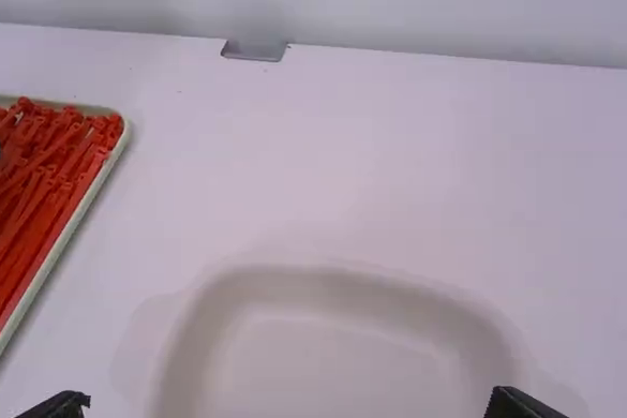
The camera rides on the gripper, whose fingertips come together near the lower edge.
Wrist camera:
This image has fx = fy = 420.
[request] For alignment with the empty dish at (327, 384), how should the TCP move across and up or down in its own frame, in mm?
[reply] Right by 24 mm, down by 104 mm
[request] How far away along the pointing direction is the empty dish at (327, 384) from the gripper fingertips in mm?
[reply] 123 mm
